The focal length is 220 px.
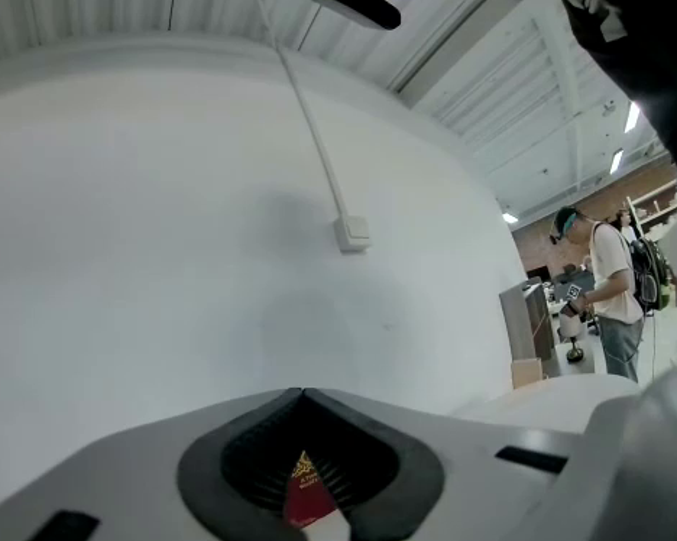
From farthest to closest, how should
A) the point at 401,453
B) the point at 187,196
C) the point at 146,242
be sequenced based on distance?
1. the point at 187,196
2. the point at 146,242
3. the point at 401,453

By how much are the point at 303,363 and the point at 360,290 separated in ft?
0.778

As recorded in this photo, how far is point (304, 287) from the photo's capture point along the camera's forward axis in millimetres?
471

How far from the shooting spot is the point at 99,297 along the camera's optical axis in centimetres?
23.7

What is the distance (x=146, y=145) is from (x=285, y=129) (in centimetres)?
40.2

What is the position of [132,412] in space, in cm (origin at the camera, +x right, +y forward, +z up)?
(-32.1, 21.3, -23.0)

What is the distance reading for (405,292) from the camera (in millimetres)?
653

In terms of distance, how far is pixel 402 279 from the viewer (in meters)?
0.662

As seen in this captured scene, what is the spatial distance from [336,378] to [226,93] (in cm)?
87.9

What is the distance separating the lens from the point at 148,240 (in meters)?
0.314

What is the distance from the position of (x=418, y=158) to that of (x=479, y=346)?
0.911 m

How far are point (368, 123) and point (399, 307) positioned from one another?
803 mm

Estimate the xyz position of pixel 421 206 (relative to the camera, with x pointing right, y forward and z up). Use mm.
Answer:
(341, 871, 261)

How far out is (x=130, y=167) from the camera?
324 millimetres

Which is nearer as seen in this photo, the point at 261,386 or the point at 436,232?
the point at 261,386

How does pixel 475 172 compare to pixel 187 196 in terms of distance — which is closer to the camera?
pixel 187 196

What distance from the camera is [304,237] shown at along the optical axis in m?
0.512

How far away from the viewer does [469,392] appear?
28.22 inches

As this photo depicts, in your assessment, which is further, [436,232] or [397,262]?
[436,232]

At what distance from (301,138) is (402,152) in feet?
1.776

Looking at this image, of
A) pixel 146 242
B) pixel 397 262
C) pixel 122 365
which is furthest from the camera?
pixel 397 262

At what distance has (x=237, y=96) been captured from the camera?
55.5 centimetres

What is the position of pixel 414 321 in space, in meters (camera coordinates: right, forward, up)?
(0.229, 0.638, -0.150)
